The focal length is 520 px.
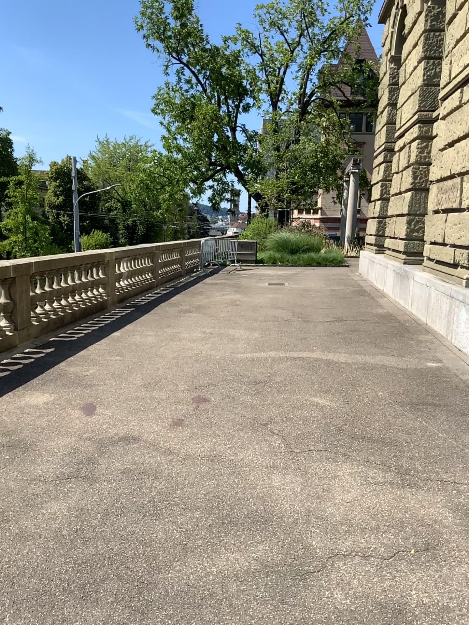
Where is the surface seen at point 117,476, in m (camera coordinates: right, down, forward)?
(-0.72, 1.06, 3.22)

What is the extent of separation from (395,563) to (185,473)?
53.4 inches

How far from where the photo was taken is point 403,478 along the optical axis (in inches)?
123

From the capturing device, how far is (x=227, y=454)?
11.5 ft

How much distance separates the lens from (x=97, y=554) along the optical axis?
2461mm

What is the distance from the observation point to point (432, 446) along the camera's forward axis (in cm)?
356

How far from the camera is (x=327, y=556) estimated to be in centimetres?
242

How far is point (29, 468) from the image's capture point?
11.0 feet

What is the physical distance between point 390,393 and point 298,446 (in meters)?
1.47

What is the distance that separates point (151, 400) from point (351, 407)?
5.73ft

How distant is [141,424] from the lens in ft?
13.0

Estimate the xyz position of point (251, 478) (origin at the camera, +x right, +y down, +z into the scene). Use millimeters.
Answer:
(110, 1050, 3156)

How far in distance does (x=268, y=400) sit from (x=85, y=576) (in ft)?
8.29

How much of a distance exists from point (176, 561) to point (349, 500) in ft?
3.42

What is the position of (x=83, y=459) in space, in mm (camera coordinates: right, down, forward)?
(-1015, 1035, 3508)

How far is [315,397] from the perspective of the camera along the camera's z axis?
15.1 ft

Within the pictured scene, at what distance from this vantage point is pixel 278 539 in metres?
2.56
